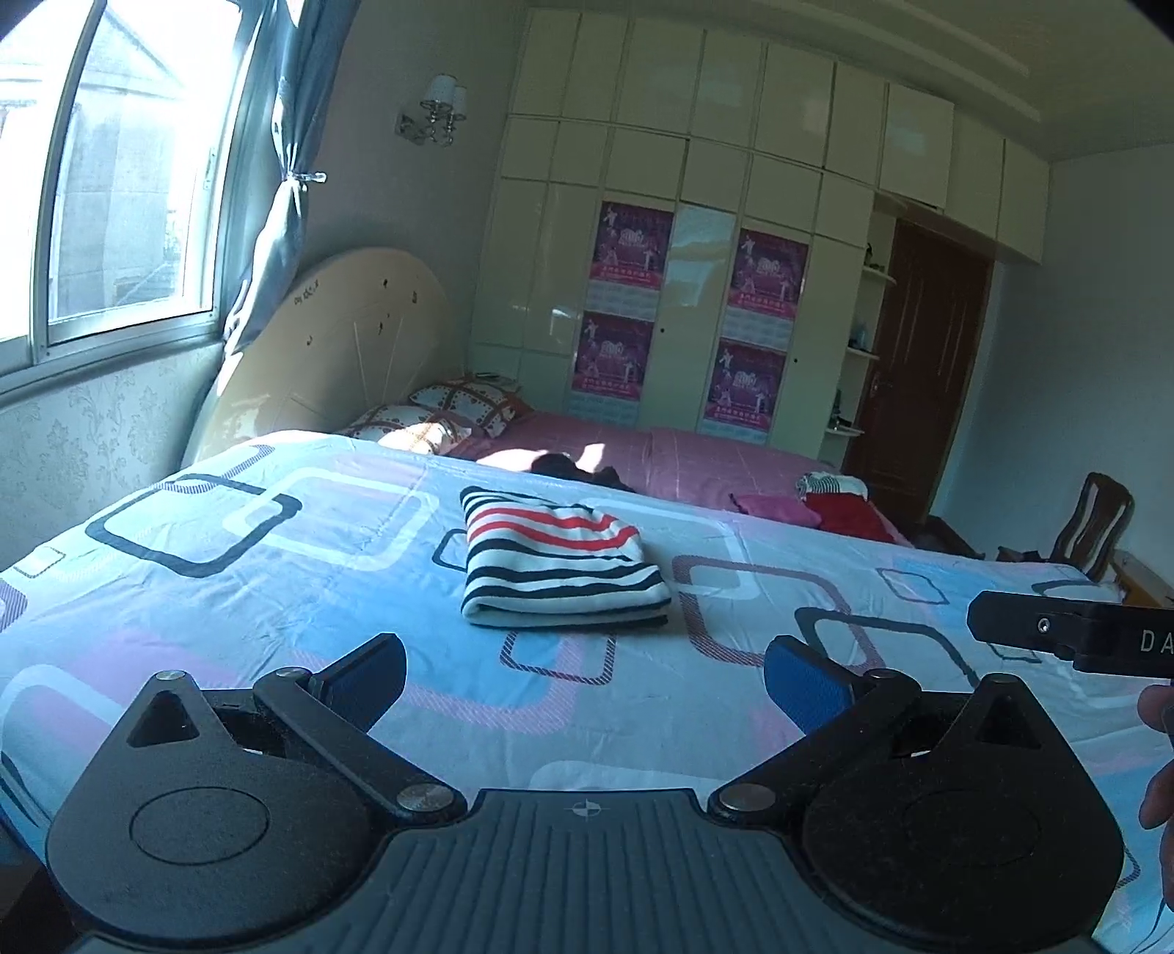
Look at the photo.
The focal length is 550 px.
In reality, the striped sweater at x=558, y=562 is 8.3 inches wide.
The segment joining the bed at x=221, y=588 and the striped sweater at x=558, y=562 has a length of 14.9 inches.
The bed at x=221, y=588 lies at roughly 19.3 inches from the camera.
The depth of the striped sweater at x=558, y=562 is 23.9 inches.
